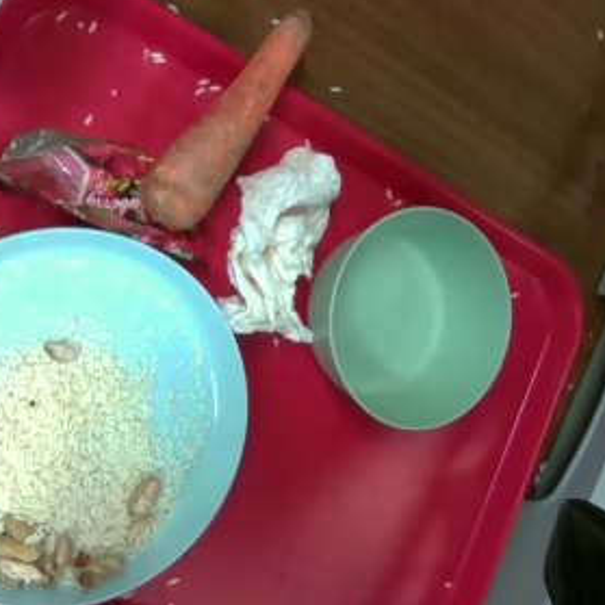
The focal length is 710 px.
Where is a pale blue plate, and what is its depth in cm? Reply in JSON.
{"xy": [44, 276], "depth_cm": 34.1}
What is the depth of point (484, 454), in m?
0.451
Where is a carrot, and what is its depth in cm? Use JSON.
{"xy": [183, 185], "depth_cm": 33.6}
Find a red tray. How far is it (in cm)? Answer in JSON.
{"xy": [343, 560], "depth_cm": 41.7}
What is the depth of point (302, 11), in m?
0.394
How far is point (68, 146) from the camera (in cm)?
34.4
